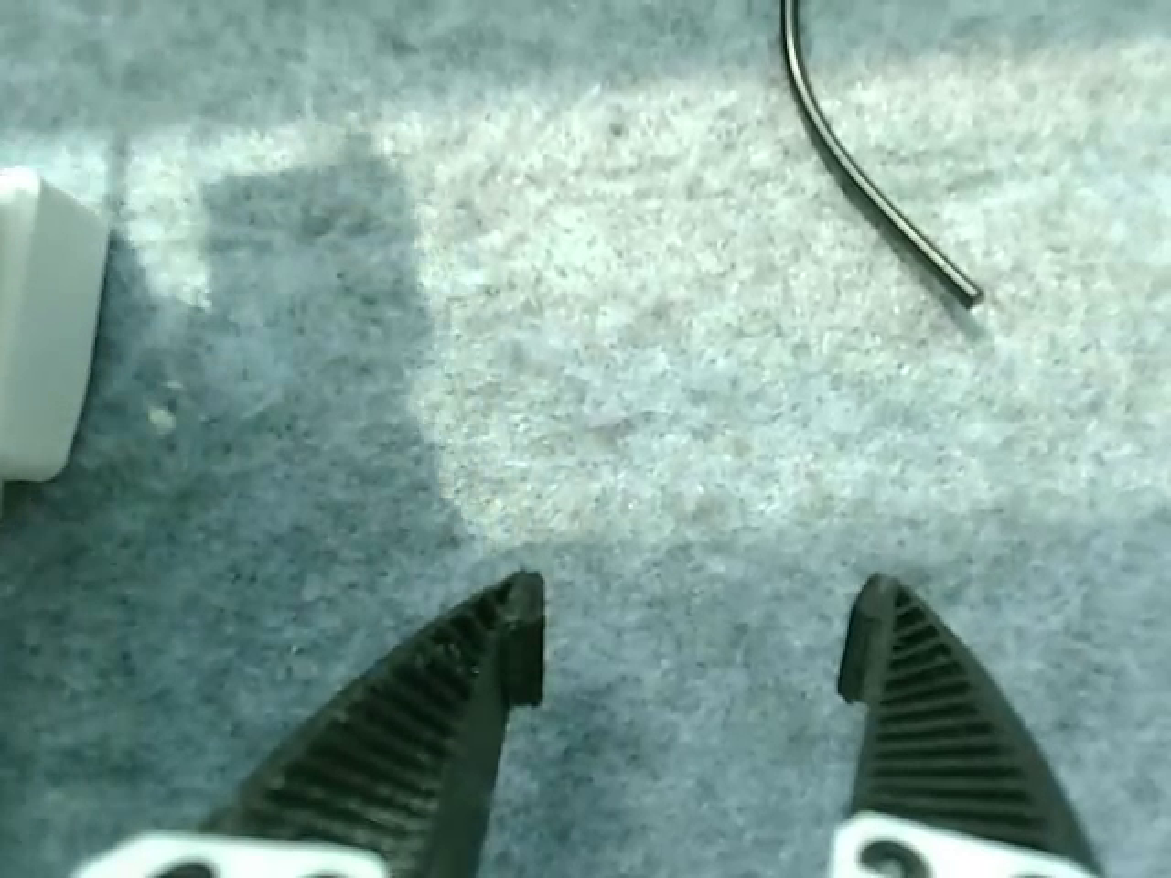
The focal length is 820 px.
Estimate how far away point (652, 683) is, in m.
0.135
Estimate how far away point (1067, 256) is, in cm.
14.4
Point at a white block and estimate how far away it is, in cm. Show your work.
Location: (39, 348)
Edges: (54, 187), (54, 476)
Size in the image = 476 - 187 = 289 px
Physical size ≈ 4.9 cm
Distance from the camera = focal length × physical size / size in the image = 820 × 4.9 / 289 = 13.9 cm
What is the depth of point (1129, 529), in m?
0.136
